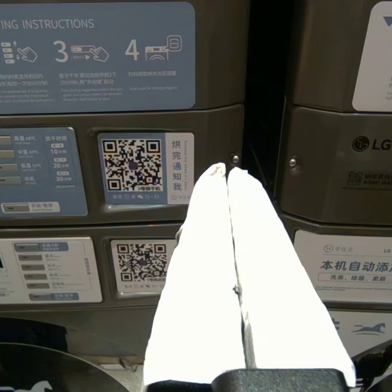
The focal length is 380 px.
**Question:** Could you check if the spot at column 87, row 381 is closer to the camera than 32 inches? True or false?
**Answer:** True.

**Question:** Is it the case that the spot at column 102, row 36 is closer to the camera than the spot at column 390, row 194? True or false?
**Answer:** True.

**Question:** In the actual world, the spot at column 102, row 36 is how far from the spot at column 292, row 18 in inches? Round it.
**Answer:** Around 7 inches.

